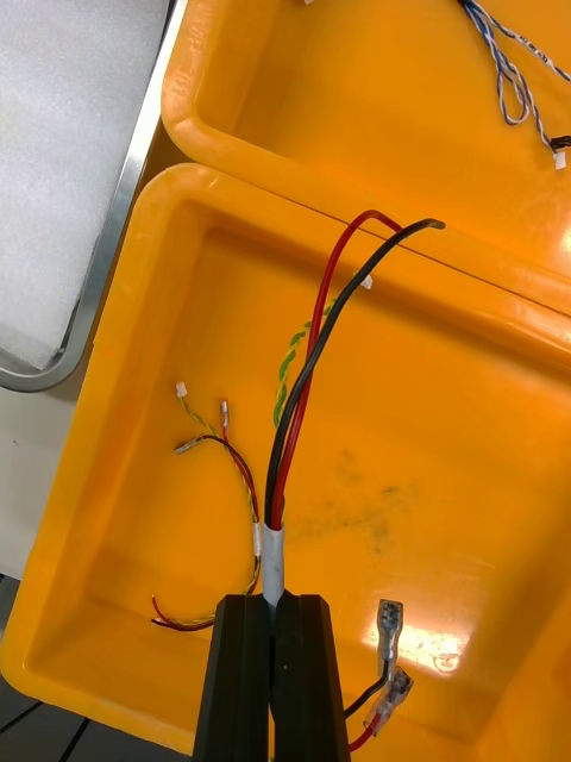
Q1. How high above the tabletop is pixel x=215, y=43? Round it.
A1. About 2 inches.

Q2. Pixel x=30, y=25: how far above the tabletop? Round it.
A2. About 0 inches.

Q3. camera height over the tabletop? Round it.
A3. About 11 inches.

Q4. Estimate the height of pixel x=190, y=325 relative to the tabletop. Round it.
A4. About 0 inches.

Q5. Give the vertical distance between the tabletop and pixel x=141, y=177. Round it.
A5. About 1 inch.

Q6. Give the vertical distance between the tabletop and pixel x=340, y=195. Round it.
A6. About 2 inches.

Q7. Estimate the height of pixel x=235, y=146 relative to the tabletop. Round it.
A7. About 2 inches.

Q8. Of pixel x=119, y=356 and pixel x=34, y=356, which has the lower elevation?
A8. Pixel x=34, y=356.

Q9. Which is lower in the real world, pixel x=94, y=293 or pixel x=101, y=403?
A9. Pixel x=94, y=293.

